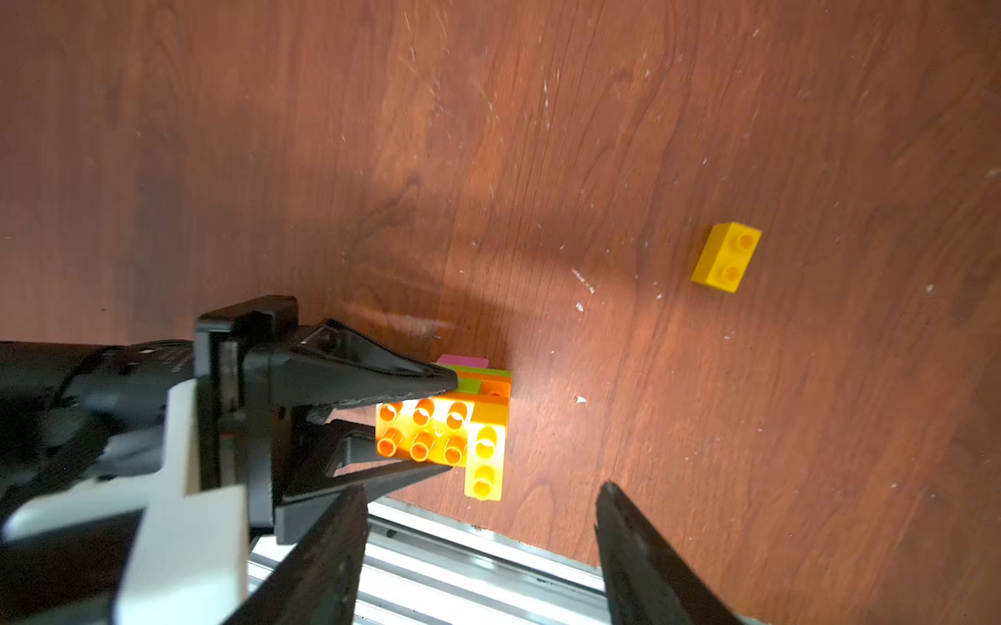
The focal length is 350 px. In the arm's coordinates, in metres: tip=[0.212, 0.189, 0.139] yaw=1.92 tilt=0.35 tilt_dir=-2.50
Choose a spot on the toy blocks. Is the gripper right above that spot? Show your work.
Toy blocks: pixel (434, 428)
Spot straight below the gripper: (501, 400)
Gap right in the picture ≈ -0.031 m
Gap up in the picture ≈ -0.013 m
Picture right, in the arm's axes = (cos(yaw), sin(yaw)) = (cos(1.92), sin(1.92)) = (-0.342, 0.940)
Picture up, in the arm's axes = (-sin(yaw), cos(yaw)) = (-0.940, -0.342)
Move = gap right × picture right + gap up × picture up = -0.031 × (-0.342, 0.940) + (-0.013) × (-0.940, -0.342) = (0.023, -0.025) m
Target = tip + move = (0.212, 0.189) + (0.023, -0.025) = (0.235, 0.164) m
Length of the move = √(0.023² + (-0.025)²) = 0.034 m
Lined up (within 0.02 m)? 0.034 ≥ 0.02, so no
